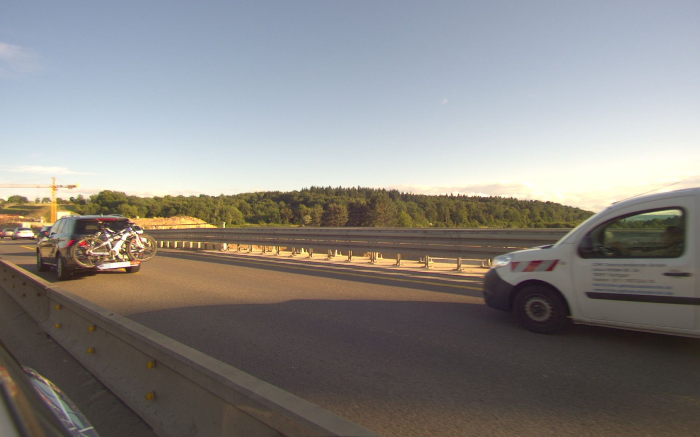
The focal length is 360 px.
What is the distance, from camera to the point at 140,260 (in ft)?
26.6

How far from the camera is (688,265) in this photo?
3.74 meters

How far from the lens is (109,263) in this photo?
8.25 metres

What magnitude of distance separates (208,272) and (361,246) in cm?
479

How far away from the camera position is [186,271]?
37.0ft

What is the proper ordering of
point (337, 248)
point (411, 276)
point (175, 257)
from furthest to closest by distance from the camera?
point (337, 248), point (411, 276), point (175, 257)

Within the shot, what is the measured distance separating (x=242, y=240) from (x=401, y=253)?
8457 millimetres

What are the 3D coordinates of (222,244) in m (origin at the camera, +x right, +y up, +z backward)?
(-5.89, -1.28, -17.64)

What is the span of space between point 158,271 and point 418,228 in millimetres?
7633

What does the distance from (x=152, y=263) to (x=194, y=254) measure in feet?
33.7

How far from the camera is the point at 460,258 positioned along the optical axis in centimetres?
970

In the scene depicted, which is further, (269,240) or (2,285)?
(269,240)

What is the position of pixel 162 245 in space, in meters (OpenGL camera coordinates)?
(-4.53, -0.68, -9.03)

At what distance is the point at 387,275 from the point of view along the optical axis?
996cm

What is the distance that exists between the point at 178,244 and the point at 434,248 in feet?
22.3

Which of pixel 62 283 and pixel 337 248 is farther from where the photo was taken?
pixel 337 248

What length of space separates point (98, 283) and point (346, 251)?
6.97 m

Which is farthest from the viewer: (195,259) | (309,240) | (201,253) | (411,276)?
(201,253)

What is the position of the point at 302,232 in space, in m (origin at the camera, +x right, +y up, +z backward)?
(-1.62, -0.57, -13.79)

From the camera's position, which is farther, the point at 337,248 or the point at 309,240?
the point at 309,240

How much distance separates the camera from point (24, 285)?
252 inches

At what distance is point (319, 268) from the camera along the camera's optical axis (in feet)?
38.0

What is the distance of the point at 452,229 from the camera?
36.5 feet
